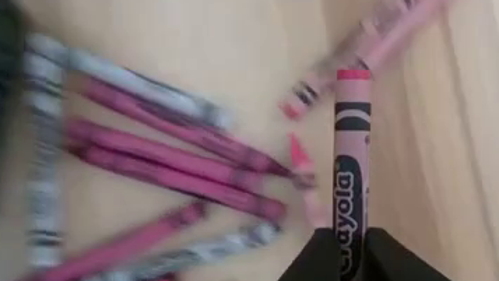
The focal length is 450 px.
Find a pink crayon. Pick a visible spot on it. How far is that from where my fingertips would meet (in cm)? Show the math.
Where the fingertips would meet: pixel (357, 245), depth ≈ 10.9 cm
Pink crayon: pixel (260, 206), depth ≈ 18.2 cm
Ahead = object depth - fingertip depth = 18.2 - 10.9 = 7.3 cm
Right of the fingertips ≈ -3.2 cm
Down from the fingertips ≈ -0.3 cm
Straight-line distance = √(ahead² + right² + down²) = √(7.3² + (-3.2)² + (-0.3)²) = 8.0 cm
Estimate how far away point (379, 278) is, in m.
0.086
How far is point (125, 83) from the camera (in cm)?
18.1
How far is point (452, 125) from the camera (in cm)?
19.5
